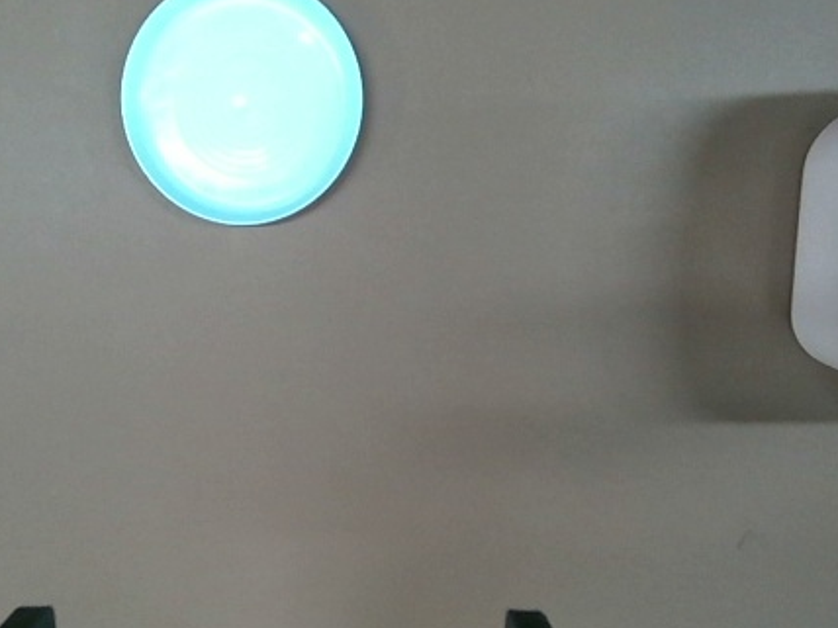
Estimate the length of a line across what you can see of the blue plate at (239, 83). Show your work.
True span ≈ 18.4 cm
Opposite edges: (122, 98), (361, 98)
Apparent span = 361 - 122 = 239 px
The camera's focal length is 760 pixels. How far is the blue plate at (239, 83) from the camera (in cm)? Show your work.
Distance = focal length · true span / apparent span = 760 · 18.4 / 239 = 58.5 cm
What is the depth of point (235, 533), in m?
0.660
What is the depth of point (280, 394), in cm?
63.5
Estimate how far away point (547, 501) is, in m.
0.641
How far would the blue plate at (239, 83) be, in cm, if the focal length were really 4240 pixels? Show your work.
Distance = focal length · true span / apparent span = 4240 · 18.4 / 239 = 326.4 cm
